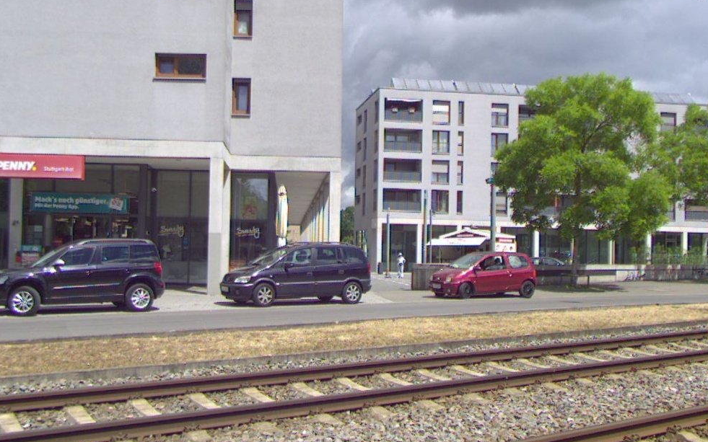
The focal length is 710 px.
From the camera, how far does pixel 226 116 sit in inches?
994

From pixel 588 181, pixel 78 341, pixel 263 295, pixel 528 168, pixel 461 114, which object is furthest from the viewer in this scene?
pixel 461 114

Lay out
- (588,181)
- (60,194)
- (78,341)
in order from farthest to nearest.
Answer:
(588,181) > (60,194) > (78,341)

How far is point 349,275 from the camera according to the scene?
20.3 metres

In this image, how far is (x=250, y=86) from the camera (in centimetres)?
2573

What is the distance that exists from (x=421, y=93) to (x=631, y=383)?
62.3 meters

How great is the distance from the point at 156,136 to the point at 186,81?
196cm

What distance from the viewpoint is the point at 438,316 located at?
13943 millimetres

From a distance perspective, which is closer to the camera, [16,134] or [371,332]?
[371,332]

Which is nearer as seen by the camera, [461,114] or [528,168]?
[528,168]

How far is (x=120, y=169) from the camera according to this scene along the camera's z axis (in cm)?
2762

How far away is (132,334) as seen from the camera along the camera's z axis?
424 inches

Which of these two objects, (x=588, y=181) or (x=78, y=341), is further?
(x=588, y=181)

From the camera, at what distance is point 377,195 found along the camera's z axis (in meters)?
68.1

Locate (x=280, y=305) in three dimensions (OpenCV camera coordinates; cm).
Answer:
(-183, 201, 1750)

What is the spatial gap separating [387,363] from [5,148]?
1734 centimetres

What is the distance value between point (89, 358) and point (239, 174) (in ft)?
61.5

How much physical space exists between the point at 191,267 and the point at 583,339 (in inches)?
707

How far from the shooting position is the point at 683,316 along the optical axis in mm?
15297

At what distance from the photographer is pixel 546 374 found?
354 inches

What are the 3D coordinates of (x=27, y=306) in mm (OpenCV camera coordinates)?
(-7232, 1807, 15211)

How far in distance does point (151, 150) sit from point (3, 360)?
1452cm

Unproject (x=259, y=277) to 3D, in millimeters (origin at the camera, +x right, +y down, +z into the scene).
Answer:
(-2498, 1430, 18511)
